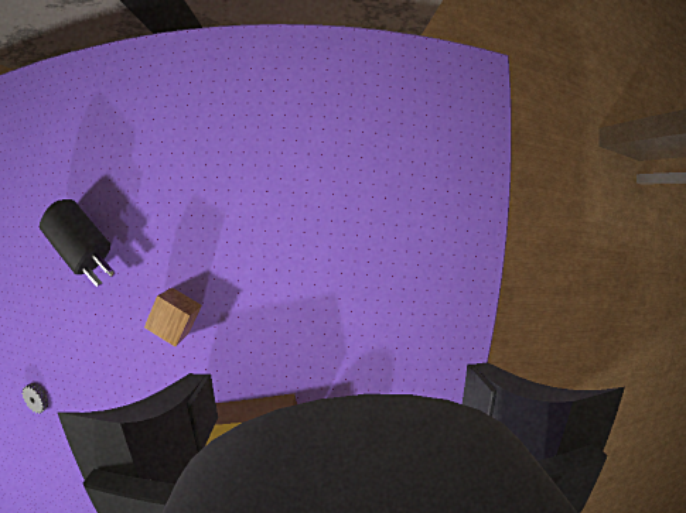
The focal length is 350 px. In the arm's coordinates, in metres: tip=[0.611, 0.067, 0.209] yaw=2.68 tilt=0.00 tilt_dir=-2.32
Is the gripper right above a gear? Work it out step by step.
Gear: pixel (34, 397)
Where the gripper would land: (330, 300)
Error right in the picture ≈ -0.264 m
Error up in the picture ≈ -0.086 m
Picture right, in the arm's axes = (cos(yaw), sin(yaw)) = (cos(2.68), sin(2.68)) = (-0.895, 0.445)
Picture up, in the arm's axes = (-sin(yaw), cos(yaw)) = (-0.445, -0.895)
Move = error right * picture right + error up * picture up = -0.264 * (-0.895, 0.445) + (-0.086) * (-0.445, -0.895) = (0.275, -0.041) m
Target = tip + move = (0.611, 0.067) + (0.275, -0.041) = (0.886, 0.026) m
Length of the move = sqrt(0.275^2 + (-0.041)^2) = 0.278 m
Lined up (within 0.02 m)? 0.278 >= 0.02, so no
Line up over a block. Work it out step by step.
Block: pixel (173, 315)
Where the gripper would land: (330, 300)
Error right in the picture ≈ -0.095 m
Error up in the picture ≈ -0.002 m
Picture right, in the arm's axes = (cos(yaw), sin(yaw)) = (cos(2.68), sin(2.68)) = (-0.895, 0.445)
Picture up, in the arm's axes = (-sin(yaw), cos(yaw)) = (-0.445, -0.895)
Move = error right * picture right + error up * picture up = -0.095 * (-0.895, 0.445) + (-0.002) * (-0.445, -0.895) = (0.086, -0.040) m
Target = tip + move = (0.611, 0.067) + (0.086, -0.040) = (0.697, 0.027) m
Length of the move = sqrt(0.086^2 + (-0.040)^2) = 0.095 m
Lined up already (within 0.02 m)? 0.095 >= 0.02, so no
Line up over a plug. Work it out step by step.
Plug: pixel (75, 239)
Where the gripper would land: (330, 300)
Error right in the picture ≈ -0.158 m
Error up in the picture ≈ 0.049 m
Picture right, in the arm's axes = (cos(yaw), sin(yaw)) = (cos(2.68), sin(2.68)) = (-0.895, 0.445)
Picture up, in the arm's axes = (-sin(yaw), cos(yaw)) = (-0.445, -0.895)
Move = error right * picture right + error up * picture up = -0.158 * (-0.895, 0.445) + 0.049 * (-0.445, -0.895) = (0.120, -0.114) m
Target = tip + move = (0.611, 0.067) + (0.120, -0.114) = (0.731, -0.047) m
Length of the move = sqrt(0.120^2 + (-0.114)^2) = 0.166 m
Lined up already (within 0.02 m)? 0.166 >= 0.02, so no
